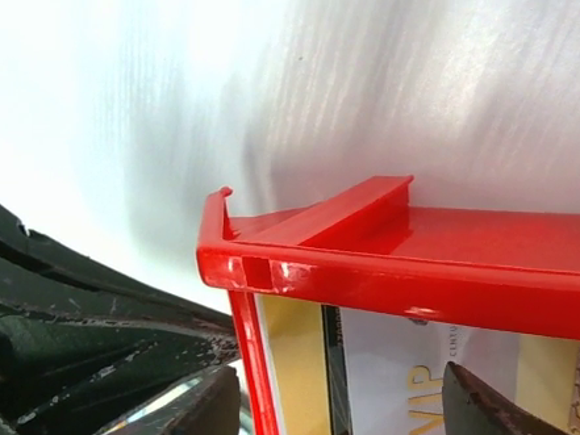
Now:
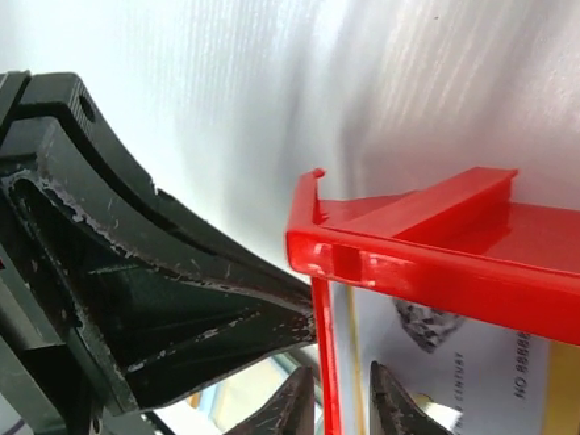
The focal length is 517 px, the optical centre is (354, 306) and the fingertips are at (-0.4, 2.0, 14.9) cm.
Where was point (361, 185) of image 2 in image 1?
[270, 202]
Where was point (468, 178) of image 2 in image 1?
[367, 186]
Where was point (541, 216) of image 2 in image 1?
[438, 217]
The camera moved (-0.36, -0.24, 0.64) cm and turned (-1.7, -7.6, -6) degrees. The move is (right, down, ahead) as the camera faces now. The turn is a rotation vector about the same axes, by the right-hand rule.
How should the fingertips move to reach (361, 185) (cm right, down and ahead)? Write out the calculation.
Match in image 1: (270, 202)
Lens distortion: small
Without the rotation = (270, 202) rotated by (1.7, 7.6, 6) degrees = (351, 183)
Parallax in x = 351 - 361 = -10 px
Pixels from centre = 351 - 354 = -3 px
Depth = (focal length * move right - pixels from centre * move ahead) / parallax = (517 * (-0.36) - (-3) * 0.64) / (-10) = (-186.12 - (-1.92)) / (-10) = -184.2 / (-10) = 18.4 cm
Right of the camera = (x - centre x) * depth / focal length = (361 - 354) * 18.4 / 517 = 0.2 cm
Down from the camera = (y - centre y) * depth / focal length = (185 - 306) * 18.4 / 517 = -4.3 cm
Offset = (right, down, depth) - fingertips = (0.2, -4.3, 18.4) - (-0.4, 2.0, 14.9) = (0.6, -6.3, 3.5) cm
Between the fingers? no
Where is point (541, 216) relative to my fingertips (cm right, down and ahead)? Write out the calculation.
Match in image 1: (438, 217)
Lens distortion: small
Without the rotation = (438, 217) rotated by (1.7, 7.6, 6) degrees = (521, 211)
Parallax in x = 521 - 541 = -20 px
Pixels from centre = 521 - 354 = 167 px
Depth = (focal length * move right - pixels from centre * move ahead) / parallax = (517 * (-0.36) - 167 * 0.64) / (-20) = (-186.12 - 106.88) / (-20) = -293 / (-20) = 14.7 cm
Right of the camera = (x - centre x) * depth / focal length = (541 - 354) * 14.7 / 517 = 5.3 cm
Down from the camera = (y - centre y) * depth / focal length = (216 - 306) * 14.7 / 517 = -2.6 cm
Offset = (right, down, depth) - fingertips = (5.3, -2.6, 14.7) - (-0.4, 2.0, 14.9) = (5.7, -4.6, -0.2) cm
Between the fingers? no
